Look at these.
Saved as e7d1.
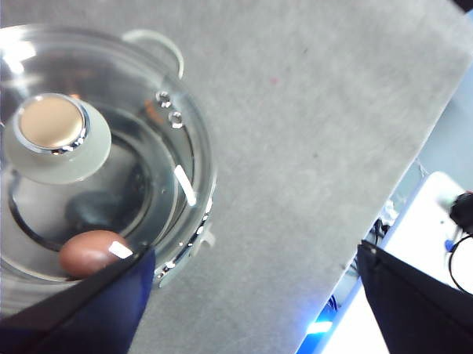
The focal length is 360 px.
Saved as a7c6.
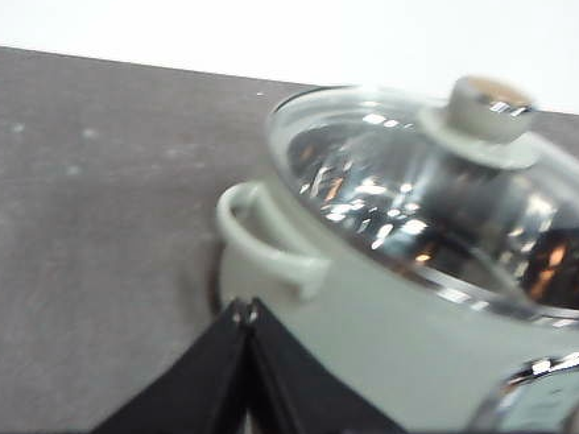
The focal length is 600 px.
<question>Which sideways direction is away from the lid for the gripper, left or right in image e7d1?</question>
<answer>right</answer>
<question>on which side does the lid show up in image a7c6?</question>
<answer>right</answer>
